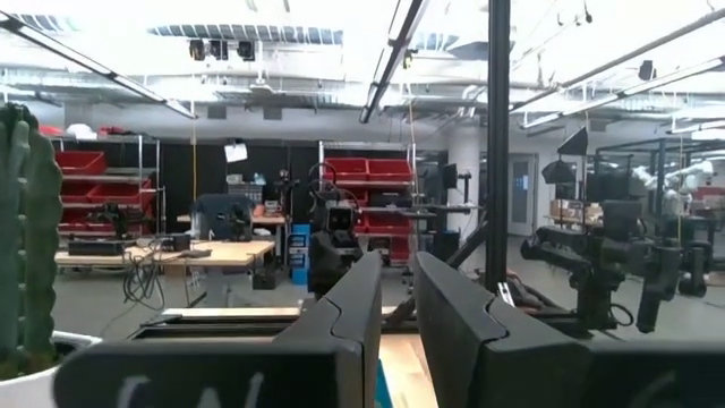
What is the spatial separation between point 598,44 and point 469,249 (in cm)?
460.3

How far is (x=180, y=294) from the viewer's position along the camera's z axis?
262.3 centimetres

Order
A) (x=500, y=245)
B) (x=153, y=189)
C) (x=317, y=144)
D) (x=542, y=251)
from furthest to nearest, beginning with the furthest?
(x=317, y=144), (x=153, y=189), (x=542, y=251), (x=500, y=245)

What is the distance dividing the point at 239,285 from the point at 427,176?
3055 millimetres

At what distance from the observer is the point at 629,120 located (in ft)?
15.934

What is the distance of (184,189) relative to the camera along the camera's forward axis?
15.840 feet

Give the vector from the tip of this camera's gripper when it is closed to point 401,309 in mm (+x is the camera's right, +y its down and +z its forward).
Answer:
(70, 207, 705)

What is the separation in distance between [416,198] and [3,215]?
446.3 centimetres

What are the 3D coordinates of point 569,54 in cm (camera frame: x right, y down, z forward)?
(242.5, -182.1, 432.8)

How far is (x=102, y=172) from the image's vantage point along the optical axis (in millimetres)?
4681

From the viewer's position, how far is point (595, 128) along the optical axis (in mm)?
4901

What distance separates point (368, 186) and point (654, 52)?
3677mm

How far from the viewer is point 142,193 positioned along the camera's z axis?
442.8 cm

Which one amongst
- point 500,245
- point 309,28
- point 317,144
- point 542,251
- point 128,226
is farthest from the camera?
point 317,144

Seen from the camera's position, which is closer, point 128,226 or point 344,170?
point 128,226

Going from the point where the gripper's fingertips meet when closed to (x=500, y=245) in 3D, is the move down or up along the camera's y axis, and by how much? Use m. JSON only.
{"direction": "down", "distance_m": 0.062}

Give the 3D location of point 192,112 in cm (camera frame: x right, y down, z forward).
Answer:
(-247.2, -135.4, 519.4)

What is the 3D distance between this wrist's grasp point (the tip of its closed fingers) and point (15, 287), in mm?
390

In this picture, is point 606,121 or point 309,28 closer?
point 309,28

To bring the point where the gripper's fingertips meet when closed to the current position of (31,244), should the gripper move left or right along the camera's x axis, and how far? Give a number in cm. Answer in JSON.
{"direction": "left", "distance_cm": 31.3}

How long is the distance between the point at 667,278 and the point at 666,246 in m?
0.058

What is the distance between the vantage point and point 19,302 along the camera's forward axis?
32.8cm

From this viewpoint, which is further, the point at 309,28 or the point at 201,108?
the point at 201,108

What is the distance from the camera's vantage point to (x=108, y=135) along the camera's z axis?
4.870 meters

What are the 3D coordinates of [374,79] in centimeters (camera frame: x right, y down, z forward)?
(11.3, -165.2, 473.2)

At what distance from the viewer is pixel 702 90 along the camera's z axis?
14.993 feet

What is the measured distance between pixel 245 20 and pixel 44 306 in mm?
4254
